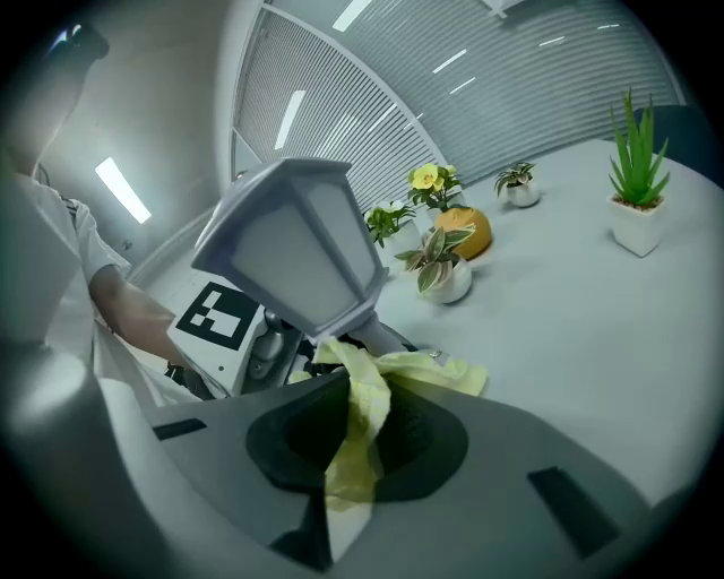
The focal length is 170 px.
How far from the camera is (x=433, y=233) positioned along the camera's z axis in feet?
0.557

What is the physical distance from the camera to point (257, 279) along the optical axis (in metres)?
0.056

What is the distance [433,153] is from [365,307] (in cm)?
81.0

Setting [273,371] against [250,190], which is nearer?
[250,190]

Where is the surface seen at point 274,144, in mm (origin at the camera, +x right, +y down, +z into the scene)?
(-646, -1085, 984)

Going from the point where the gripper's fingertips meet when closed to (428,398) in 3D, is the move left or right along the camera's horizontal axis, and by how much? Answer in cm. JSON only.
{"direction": "right", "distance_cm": 3.9}

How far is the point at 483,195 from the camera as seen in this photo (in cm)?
39.8

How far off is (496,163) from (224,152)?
246.6 cm

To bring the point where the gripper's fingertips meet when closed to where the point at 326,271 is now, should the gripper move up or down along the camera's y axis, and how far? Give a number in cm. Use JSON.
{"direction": "up", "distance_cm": 5.9}

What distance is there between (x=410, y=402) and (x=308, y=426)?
0.051 m

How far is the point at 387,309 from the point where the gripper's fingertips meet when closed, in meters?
0.183

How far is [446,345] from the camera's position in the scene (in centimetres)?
15.4

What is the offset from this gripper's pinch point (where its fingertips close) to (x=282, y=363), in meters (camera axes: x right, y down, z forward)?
(-0.051, 0.005, 0.010)

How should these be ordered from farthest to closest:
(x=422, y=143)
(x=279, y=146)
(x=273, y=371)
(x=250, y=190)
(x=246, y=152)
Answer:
(x=246, y=152)
(x=279, y=146)
(x=422, y=143)
(x=273, y=371)
(x=250, y=190)

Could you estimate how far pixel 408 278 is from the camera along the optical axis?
0.313 m

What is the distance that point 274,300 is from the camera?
62mm

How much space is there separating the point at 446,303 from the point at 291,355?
0.593ft

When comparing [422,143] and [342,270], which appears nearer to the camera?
[342,270]

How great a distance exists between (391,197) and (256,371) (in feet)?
3.089

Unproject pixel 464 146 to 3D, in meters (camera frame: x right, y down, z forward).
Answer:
(0.411, -0.554, 0.492)

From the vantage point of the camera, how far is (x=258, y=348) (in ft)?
0.370

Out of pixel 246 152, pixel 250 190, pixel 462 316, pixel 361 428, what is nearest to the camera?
pixel 250 190

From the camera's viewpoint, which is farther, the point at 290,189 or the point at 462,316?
the point at 462,316

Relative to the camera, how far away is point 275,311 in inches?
2.53

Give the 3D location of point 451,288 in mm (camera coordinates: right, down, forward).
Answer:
(97, 2, 166)

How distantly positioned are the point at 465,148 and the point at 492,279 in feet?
2.228

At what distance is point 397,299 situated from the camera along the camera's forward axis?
0.930 ft
